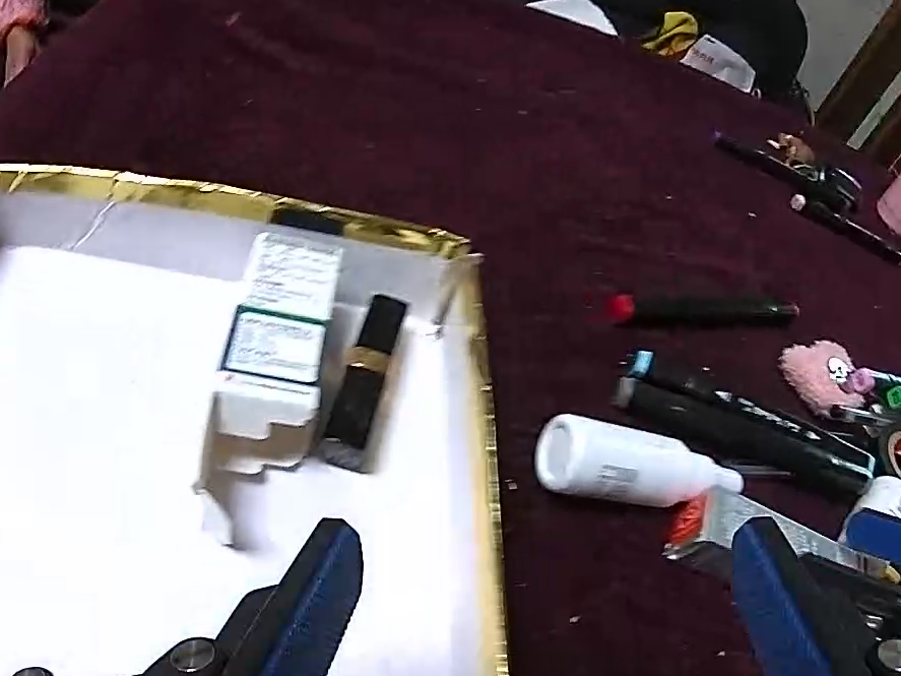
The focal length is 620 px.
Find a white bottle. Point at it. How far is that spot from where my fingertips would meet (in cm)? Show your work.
Where the fingertips would meet: pixel (537, 531), depth ≈ 13.1 cm
White bottle: pixel (590, 459), depth ≈ 22.8 cm
Forward = object depth - fingertip depth = 22.8 - 13.1 = 9.7 cm
Right of the fingertips ≈ 2.0 cm
Down from the fingertips ≈ -0.1 cm
Total distance = √(forward² + right² + down²) = √(9.7² + 2.0² + (-0.1)²) = 9.9 cm
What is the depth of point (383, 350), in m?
0.232
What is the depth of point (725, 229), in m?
0.431
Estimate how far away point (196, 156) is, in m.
0.280
